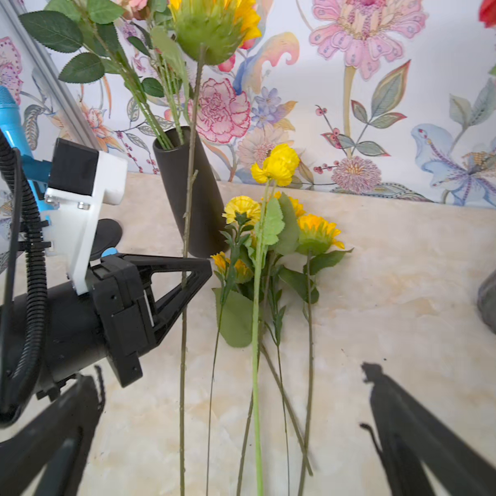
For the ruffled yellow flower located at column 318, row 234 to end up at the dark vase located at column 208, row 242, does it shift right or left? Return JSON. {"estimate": "left"}
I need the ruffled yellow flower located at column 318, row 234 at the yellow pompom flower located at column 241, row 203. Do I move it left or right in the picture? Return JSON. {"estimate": "left"}
